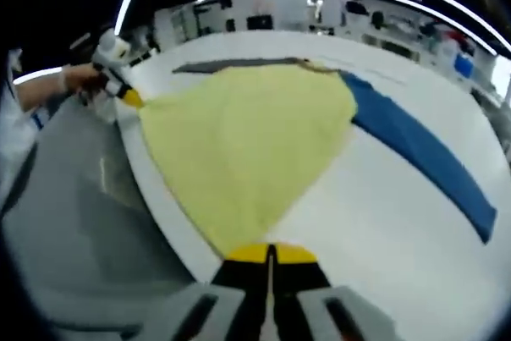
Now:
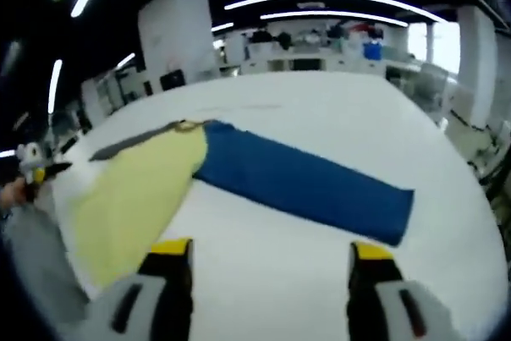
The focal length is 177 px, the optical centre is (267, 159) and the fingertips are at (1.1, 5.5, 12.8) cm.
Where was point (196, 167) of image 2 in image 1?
[350, 113]
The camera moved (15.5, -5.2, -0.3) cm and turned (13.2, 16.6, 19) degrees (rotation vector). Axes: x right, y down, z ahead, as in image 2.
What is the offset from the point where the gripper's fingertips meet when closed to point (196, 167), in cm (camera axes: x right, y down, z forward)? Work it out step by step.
Same point in image 1: (350, 113)
Lens distortion: too large to triangulate
Estimated depth ≈ 28.1 cm
Right of the camera ≈ -11.9 cm
Down from the camera ≈ 1.5 cm
From the fingertips = (right, down, depth) - fingertips = (-11.9, 1.5, 28.1) - (1.1, 5.5, 12.8) = (-13.0, -4.0, 15.3) cm
Between the fingers? no
